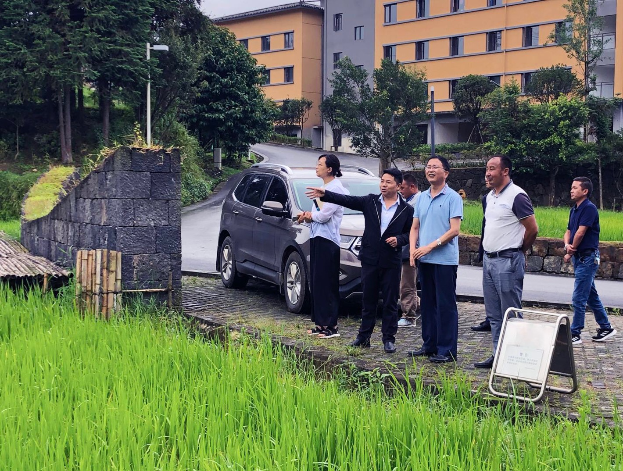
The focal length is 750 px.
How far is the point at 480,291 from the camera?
1305 centimetres

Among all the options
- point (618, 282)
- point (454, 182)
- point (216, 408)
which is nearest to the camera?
point (216, 408)

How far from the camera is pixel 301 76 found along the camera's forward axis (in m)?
71.1

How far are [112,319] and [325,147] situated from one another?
201 ft

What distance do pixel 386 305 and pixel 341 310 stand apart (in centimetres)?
264

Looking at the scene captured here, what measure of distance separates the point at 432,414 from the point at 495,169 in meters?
3.27

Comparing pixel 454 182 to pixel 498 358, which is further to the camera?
pixel 454 182

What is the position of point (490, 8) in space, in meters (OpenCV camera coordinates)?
(13.49, -17.08, 56.16)

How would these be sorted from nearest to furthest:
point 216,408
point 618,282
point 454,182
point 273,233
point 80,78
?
1. point 216,408
2. point 273,233
3. point 618,282
4. point 80,78
5. point 454,182

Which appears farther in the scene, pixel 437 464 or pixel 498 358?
pixel 498 358

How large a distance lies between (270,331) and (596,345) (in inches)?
143

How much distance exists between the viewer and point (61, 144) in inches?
1325

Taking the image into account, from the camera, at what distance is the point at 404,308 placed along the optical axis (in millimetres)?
9609

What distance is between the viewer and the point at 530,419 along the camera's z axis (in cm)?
531

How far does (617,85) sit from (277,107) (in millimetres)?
23839

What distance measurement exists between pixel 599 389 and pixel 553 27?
5111 centimetres

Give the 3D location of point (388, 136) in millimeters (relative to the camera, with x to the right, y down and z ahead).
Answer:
(4715, -6121, 45969)

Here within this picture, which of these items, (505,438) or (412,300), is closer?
(505,438)

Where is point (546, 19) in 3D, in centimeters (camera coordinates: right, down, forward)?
(1674, -1537, 5319)

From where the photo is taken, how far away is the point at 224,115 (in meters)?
44.1

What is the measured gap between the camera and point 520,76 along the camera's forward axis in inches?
2146

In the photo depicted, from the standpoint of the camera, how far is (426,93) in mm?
45750

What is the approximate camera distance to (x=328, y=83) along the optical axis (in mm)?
70500
